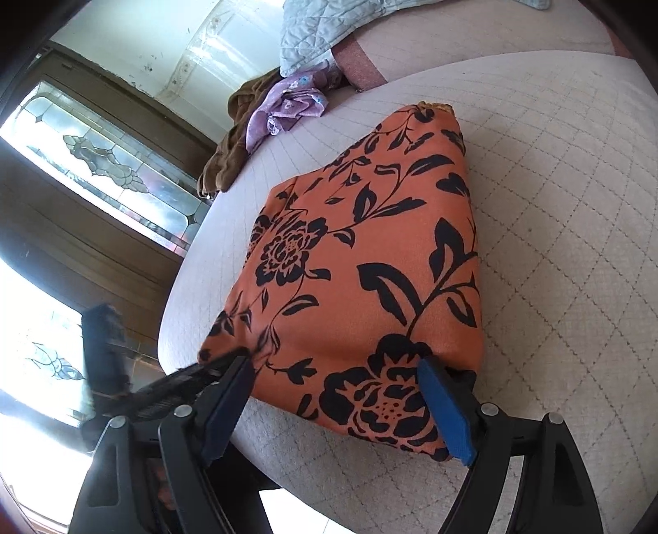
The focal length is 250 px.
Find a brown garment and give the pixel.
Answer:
(230, 148)

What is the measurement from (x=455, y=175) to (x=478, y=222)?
0.053 meters

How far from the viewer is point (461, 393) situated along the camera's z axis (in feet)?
0.262

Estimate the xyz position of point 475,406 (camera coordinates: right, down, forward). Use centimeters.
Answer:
(5.1, 4.3, 7.2)

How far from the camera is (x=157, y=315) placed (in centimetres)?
90.1

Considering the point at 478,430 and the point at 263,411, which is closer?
the point at 478,430

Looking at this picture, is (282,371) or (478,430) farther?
(282,371)

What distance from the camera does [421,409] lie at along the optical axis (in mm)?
104

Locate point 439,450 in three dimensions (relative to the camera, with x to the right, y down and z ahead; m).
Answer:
(0.050, 0.077, 0.092)

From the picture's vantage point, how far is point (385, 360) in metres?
0.126

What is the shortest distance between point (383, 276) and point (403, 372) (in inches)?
2.11

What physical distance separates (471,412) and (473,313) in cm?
5.5

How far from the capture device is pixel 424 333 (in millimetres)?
115

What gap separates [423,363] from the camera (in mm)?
105

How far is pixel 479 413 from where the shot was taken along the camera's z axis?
68mm

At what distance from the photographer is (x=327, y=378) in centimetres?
13.7

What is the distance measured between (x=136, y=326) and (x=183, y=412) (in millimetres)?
1076
